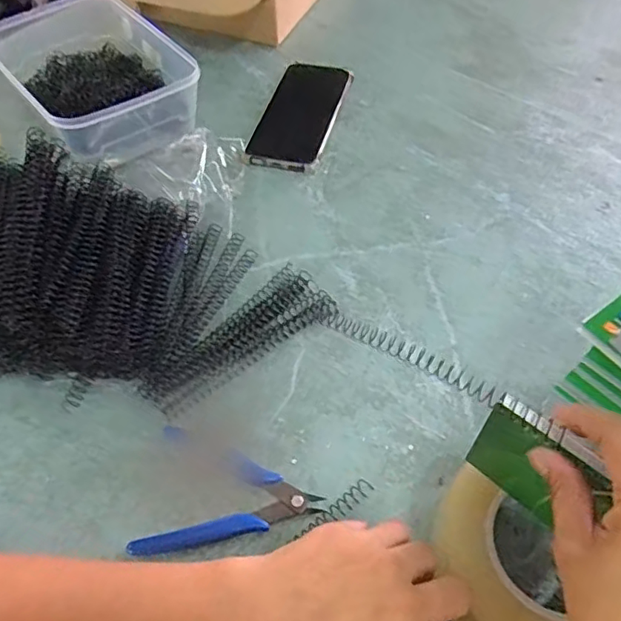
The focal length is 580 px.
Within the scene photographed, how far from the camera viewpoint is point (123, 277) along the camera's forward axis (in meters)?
0.460

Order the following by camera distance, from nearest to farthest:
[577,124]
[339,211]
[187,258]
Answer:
[187,258] < [339,211] < [577,124]

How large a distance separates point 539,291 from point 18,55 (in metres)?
0.633

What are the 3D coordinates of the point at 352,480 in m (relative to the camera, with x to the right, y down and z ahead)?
(0.029, 0.119, 0.404)

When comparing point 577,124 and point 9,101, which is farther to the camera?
point 9,101

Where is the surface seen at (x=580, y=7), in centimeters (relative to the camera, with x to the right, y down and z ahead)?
(35.7, -40.0, 76.3)

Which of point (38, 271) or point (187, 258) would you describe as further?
point (187, 258)

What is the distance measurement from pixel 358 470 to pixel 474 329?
0.156 meters

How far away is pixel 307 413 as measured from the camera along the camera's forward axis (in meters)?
0.437

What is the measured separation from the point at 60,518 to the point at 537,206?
49.1cm

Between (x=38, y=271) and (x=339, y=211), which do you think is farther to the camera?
(x=339, y=211)

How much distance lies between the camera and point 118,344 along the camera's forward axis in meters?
0.432

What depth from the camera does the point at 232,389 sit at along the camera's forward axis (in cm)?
44.9

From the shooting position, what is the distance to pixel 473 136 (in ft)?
2.032

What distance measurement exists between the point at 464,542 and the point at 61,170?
1.341 ft

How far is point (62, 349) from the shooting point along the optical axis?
416 millimetres

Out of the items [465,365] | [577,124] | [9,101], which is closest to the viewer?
[465,365]

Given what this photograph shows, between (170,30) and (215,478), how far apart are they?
600 mm

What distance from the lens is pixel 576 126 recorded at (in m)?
0.628

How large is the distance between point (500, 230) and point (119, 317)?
34.9cm

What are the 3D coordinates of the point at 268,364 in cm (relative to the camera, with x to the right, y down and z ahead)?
(-3.3, 4.3, 46.0)

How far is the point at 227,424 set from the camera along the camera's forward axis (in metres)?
0.433

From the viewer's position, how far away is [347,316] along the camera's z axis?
1.591 ft
